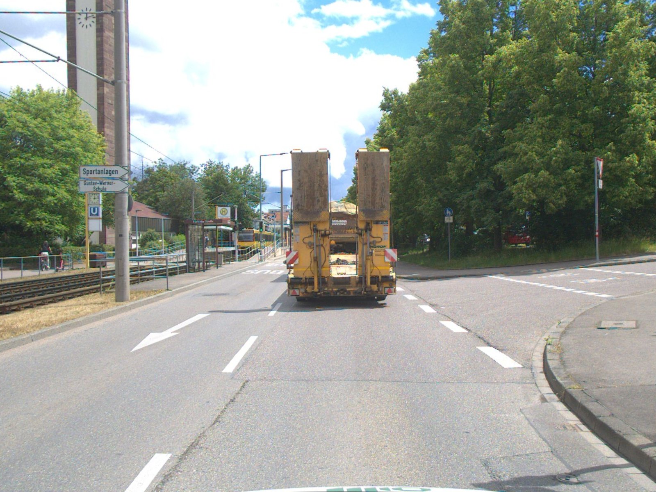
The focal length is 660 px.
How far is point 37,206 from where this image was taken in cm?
3946

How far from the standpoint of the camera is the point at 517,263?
93.6ft

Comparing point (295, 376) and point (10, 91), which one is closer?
point (295, 376)

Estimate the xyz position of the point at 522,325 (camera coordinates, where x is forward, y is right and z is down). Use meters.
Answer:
(11.33, 3.36, 1.30)

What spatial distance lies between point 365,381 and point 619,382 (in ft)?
8.54

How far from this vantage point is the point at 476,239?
137 ft

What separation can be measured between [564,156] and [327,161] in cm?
1521

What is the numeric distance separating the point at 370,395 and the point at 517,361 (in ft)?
8.46

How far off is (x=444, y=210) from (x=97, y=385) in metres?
28.6

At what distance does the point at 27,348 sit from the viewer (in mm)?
9613

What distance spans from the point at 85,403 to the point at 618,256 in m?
23.2

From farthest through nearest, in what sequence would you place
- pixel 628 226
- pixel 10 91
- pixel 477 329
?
pixel 10 91 > pixel 628 226 > pixel 477 329

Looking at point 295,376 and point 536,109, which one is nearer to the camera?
point 295,376

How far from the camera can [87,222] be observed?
135ft

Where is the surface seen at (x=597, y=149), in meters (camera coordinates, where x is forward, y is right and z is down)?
(26.21, 10.78, -3.68)

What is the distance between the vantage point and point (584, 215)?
30859 mm

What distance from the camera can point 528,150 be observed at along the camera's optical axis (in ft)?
88.5

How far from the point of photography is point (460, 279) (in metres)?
23.2

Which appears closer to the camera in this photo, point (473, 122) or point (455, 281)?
point (455, 281)

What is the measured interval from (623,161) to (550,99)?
14.3 ft

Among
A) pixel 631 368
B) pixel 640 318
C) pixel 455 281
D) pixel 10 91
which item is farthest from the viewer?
pixel 10 91

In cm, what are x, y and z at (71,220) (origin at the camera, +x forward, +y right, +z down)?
(4217, -1619, -155)

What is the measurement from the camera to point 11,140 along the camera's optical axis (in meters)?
40.6
